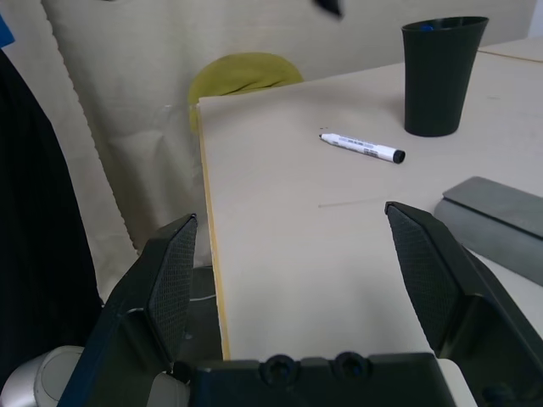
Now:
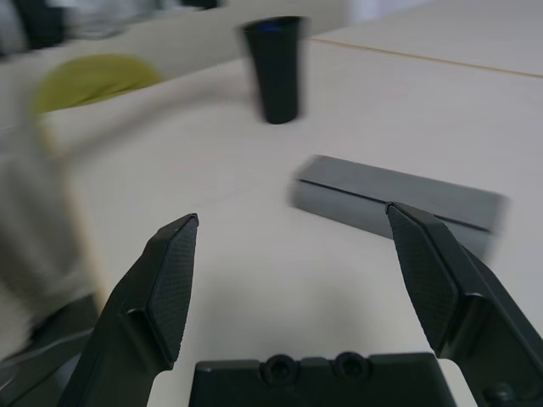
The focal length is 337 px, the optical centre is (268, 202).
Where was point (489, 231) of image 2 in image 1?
out of view
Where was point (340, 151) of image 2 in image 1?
[499, 176]
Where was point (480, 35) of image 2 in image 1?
out of view
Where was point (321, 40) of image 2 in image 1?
[487, 52]
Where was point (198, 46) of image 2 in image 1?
[344, 51]
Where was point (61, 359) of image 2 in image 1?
hidden
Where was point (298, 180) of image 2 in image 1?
[446, 198]
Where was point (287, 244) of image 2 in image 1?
hidden
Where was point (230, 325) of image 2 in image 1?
[339, 336]
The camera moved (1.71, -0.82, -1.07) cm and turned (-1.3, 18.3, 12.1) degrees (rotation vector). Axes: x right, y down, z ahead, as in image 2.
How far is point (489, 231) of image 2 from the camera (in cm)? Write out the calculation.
Match in image 1: out of view, so can't triangulate
Depth by eye: about 20.0 cm
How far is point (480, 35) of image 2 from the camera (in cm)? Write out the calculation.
Match in image 1: out of view, so can't triangulate
Depth by eye: about 66.1 cm
